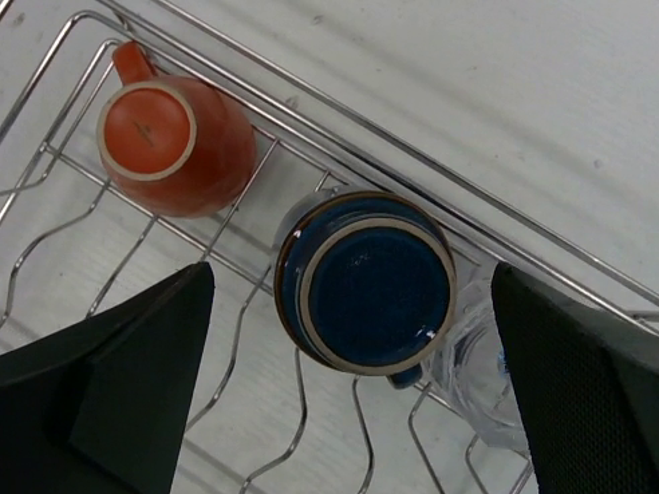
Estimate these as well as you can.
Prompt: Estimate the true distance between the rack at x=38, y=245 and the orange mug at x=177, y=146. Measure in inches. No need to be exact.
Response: roughly 6 inches

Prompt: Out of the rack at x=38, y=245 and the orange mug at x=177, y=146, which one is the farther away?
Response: the rack

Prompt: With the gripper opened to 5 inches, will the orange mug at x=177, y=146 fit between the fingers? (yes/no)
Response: yes

